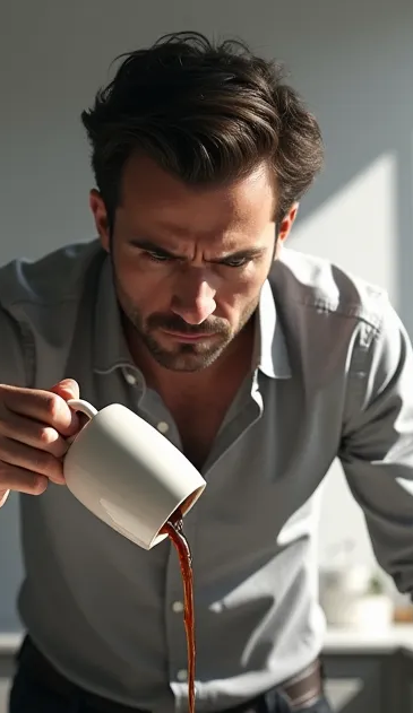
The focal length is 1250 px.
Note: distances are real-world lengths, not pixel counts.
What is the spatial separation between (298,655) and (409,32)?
244 cm

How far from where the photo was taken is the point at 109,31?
144 inches

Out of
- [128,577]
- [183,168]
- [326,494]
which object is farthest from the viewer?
[326,494]

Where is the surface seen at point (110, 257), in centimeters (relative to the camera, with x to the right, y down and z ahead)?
(-13, -14, 175)

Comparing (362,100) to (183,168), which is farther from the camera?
(362,100)

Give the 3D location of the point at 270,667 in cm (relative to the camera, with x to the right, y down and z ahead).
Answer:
(9, 42, 168)

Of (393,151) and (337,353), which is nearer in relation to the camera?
(337,353)

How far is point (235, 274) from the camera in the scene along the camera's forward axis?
1446mm

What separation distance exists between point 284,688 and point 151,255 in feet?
2.09

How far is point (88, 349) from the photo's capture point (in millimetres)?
1730

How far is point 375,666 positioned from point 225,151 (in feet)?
5.85

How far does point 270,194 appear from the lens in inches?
59.0

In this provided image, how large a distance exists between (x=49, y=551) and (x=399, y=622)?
1.84 m

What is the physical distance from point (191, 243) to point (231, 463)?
39 cm

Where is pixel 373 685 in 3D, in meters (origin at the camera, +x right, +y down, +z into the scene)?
(0.39, 0.76, 2.89)

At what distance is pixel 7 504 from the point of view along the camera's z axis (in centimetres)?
343

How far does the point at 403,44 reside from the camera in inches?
146

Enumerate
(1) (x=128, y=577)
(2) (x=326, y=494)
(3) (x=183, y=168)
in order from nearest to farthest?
(3) (x=183, y=168)
(1) (x=128, y=577)
(2) (x=326, y=494)

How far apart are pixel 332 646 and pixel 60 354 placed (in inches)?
56.4

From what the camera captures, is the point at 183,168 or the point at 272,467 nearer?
the point at 183,168

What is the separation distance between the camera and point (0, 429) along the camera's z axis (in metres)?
1.13

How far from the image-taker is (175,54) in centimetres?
158

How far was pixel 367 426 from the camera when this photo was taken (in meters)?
1.70
